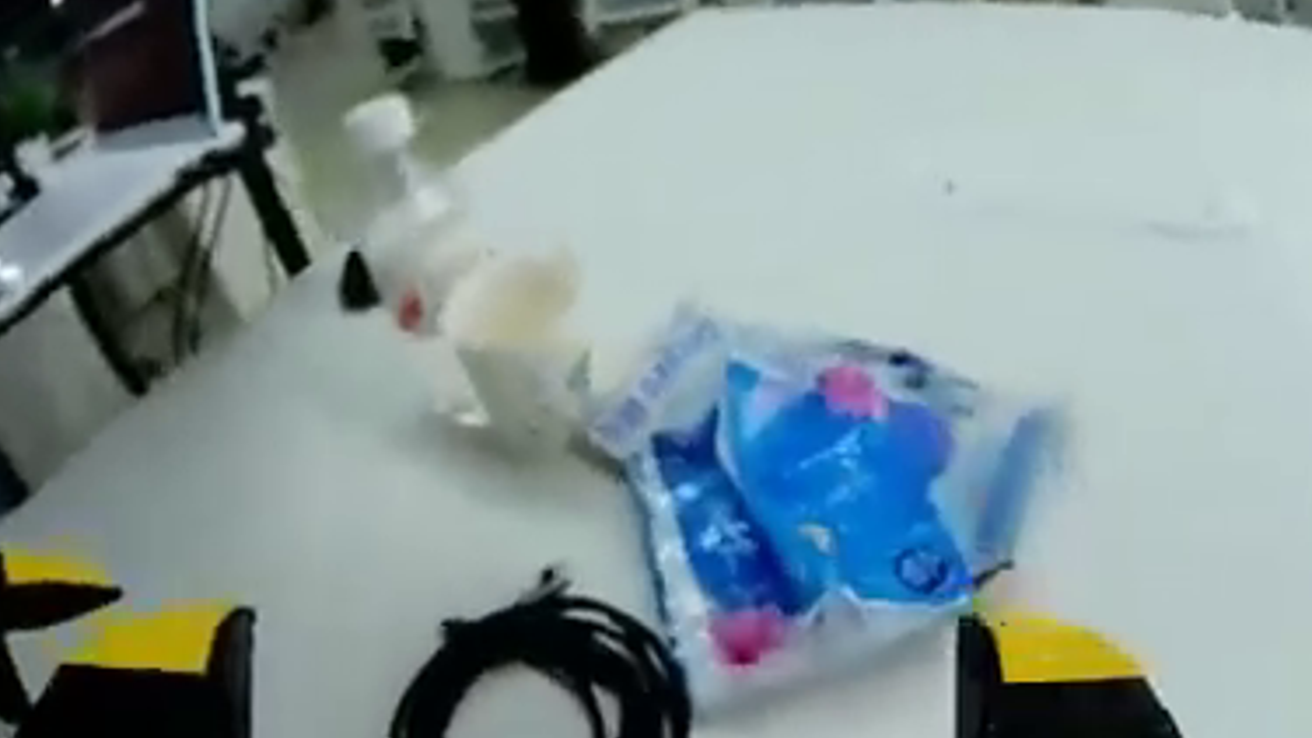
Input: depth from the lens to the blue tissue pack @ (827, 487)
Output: About 26.2 cm from the camera.
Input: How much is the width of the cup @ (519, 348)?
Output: That'd be about 5.8 cm.
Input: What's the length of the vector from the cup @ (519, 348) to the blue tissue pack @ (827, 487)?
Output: It's about 14.4 cm.
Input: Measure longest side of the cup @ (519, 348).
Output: Looks like 9.5 cm.
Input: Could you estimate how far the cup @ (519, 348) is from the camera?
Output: 32.3 cm.
